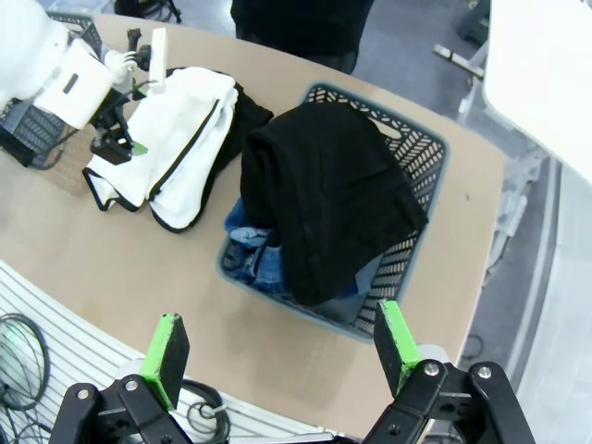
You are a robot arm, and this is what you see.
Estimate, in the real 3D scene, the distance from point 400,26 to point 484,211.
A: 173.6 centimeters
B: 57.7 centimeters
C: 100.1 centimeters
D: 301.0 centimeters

A: 173.6 centimeters

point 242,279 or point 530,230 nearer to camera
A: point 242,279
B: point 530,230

A: point 242,279

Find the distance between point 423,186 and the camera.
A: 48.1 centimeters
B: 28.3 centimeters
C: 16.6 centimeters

A: 48.1 centimeters

